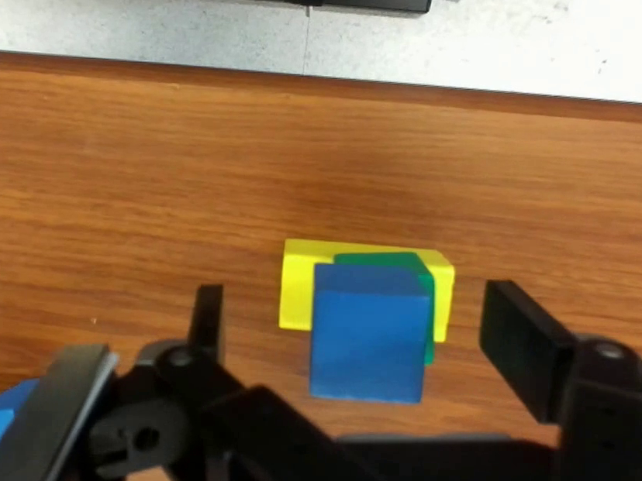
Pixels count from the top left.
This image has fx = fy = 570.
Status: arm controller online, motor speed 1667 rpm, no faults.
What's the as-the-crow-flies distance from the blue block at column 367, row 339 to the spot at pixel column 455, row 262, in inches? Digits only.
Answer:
3.3
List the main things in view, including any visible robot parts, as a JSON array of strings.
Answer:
["blue block", "green block", "yellow block", "wooden surface", "black gripper fingers", "blue object at the left edge"]
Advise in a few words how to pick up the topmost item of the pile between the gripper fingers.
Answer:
Grip opposite sides, lift straight up.
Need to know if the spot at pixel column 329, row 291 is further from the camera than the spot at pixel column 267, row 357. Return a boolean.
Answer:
False
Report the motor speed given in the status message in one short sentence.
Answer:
The motor speed is 1667 rpm.
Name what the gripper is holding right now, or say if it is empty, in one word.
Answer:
Nothing
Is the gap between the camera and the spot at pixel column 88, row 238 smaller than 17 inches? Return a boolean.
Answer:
True
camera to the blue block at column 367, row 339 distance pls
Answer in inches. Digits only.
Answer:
6.5
